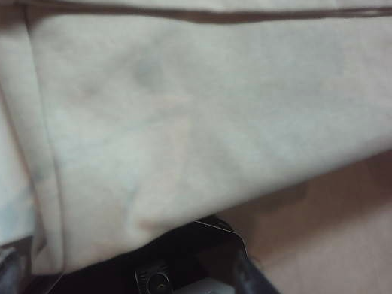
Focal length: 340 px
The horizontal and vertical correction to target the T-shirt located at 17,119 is 4.2 centimetres left and 2.2 centimetres up.
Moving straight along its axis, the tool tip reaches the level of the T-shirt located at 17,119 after 4.4 centimetres.
